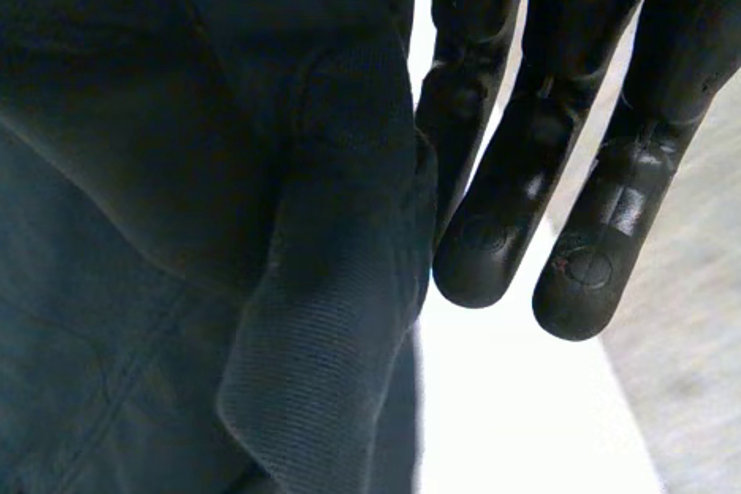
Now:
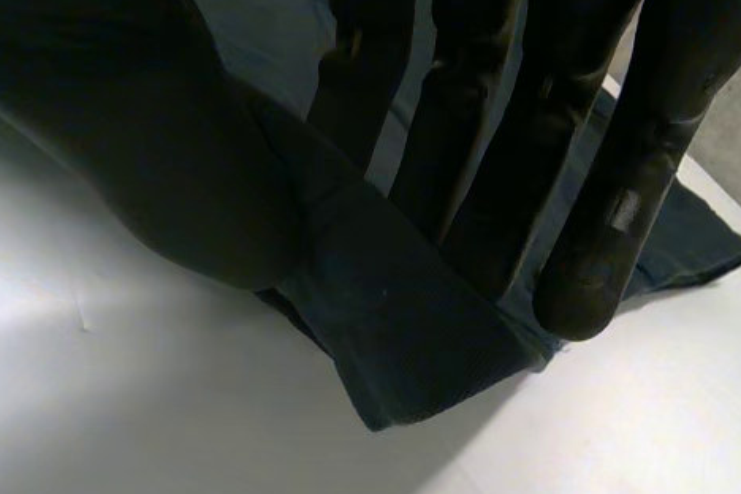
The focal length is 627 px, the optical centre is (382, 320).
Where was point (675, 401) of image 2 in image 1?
out of view
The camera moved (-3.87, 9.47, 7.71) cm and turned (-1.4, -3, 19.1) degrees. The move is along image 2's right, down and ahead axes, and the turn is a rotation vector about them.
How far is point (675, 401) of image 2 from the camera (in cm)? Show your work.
Match in image 1: out of view, so can't triangulate
Depth ≈ 27.8 cm
